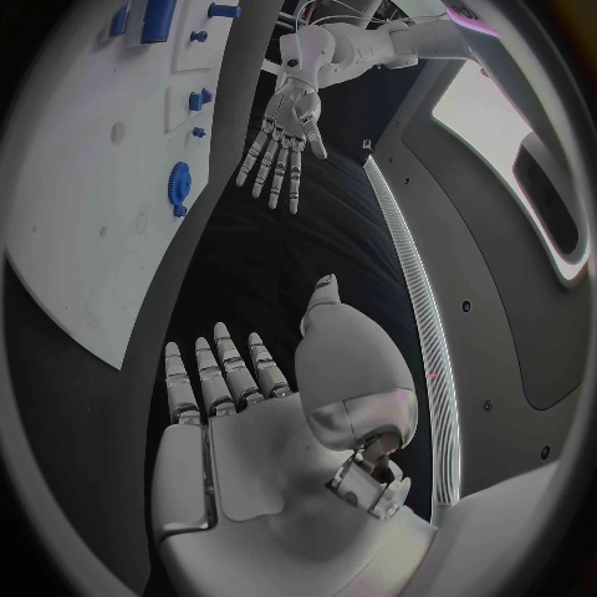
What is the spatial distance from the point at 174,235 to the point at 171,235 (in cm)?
2.4

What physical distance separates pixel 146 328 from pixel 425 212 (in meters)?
1.993

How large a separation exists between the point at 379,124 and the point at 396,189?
1109mm

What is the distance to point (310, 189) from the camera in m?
1.366

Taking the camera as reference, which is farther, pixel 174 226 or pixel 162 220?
pixel 174 226

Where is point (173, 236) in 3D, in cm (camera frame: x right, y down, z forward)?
(-24.6, -9.9, 27.9)

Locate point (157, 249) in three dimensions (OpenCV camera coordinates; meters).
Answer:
(-0.232, -0.066, 0.222)

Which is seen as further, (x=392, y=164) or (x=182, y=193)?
(x=392, y=164)

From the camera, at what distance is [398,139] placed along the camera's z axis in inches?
63.60

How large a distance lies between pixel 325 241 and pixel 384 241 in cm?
86.3

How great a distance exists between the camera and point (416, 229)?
1.392 meters

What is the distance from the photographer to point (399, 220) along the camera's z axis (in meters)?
1.620

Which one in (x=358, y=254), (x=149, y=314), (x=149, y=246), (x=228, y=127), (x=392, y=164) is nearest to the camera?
(x=149, y=246)

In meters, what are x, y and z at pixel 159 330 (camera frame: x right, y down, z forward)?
(-0.295, 0.056, 0.294)

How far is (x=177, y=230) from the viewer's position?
29.0 centimetres

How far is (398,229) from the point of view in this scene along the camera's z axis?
5.257ft

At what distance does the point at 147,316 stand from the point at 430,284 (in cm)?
173.3

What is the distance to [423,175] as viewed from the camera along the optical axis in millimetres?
1258

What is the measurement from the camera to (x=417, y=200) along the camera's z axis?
4.500ft

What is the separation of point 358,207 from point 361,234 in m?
0.420

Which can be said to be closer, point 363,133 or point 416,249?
point 416,249

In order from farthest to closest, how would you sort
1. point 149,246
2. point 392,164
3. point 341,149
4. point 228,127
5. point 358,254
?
point 341,149 → point 392,164 → point 358,254 → point 228,127 → point 149,246

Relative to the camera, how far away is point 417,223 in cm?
137.4
